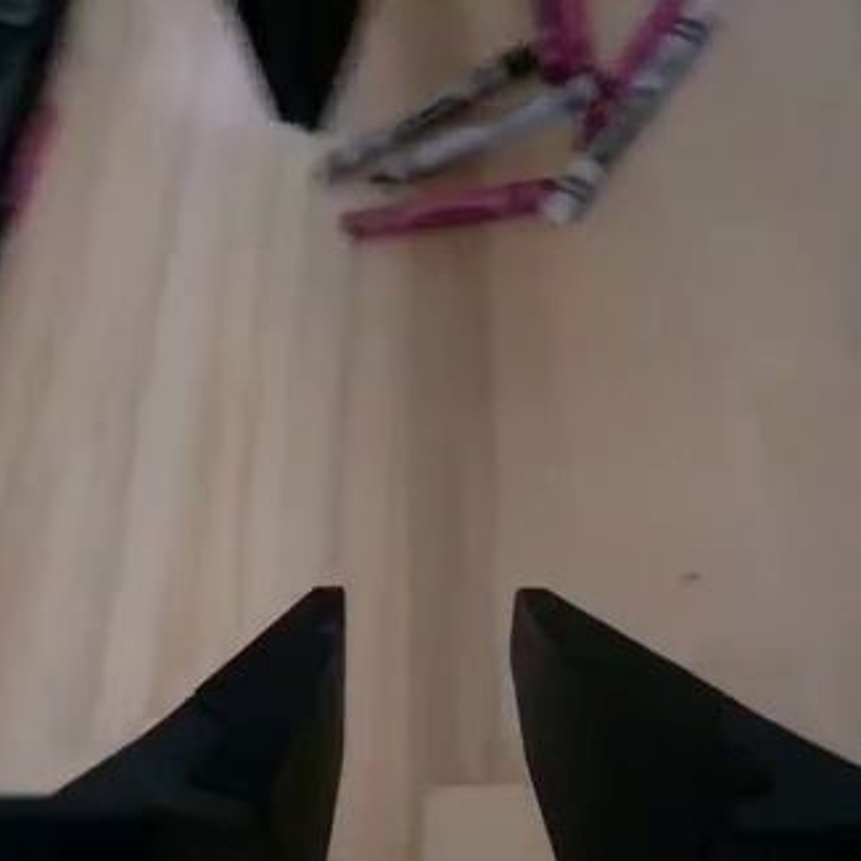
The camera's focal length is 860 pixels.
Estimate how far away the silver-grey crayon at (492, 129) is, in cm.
29.7
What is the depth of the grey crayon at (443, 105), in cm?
30.5
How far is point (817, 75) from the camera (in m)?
0.23
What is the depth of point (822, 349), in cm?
20.1
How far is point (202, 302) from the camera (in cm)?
33.8
